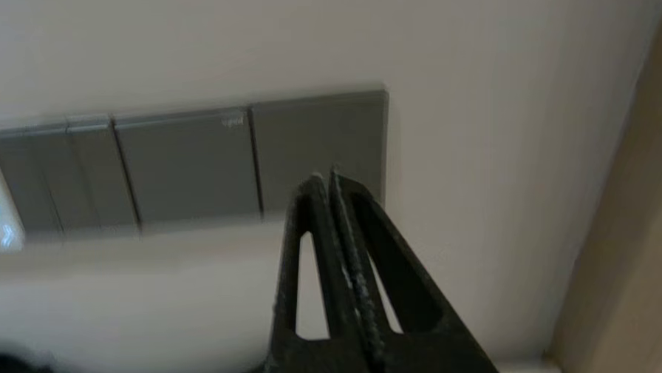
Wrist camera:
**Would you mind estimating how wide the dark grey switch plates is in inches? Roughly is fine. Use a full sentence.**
To fit around the dark grey switch plates, the fingers should spread 3 inches.

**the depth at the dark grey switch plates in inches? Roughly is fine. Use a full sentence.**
The dark grey switch plates has a depth from the camera of 12 inches.

